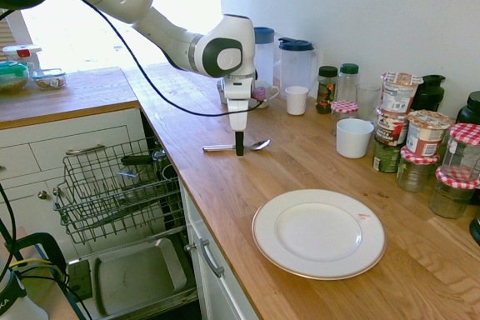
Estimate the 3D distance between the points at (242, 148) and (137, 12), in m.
0.424
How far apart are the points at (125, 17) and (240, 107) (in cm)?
30.8
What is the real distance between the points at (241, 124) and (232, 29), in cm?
21.3
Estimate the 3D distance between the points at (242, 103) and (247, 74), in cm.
7.8
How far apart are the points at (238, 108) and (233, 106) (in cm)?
1.3
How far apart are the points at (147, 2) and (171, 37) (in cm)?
18.7
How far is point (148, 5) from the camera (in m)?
0.549
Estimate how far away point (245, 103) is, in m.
0.774
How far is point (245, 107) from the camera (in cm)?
77.3
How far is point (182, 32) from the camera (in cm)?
73.6
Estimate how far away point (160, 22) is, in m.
0.688
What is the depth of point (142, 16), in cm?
55.8
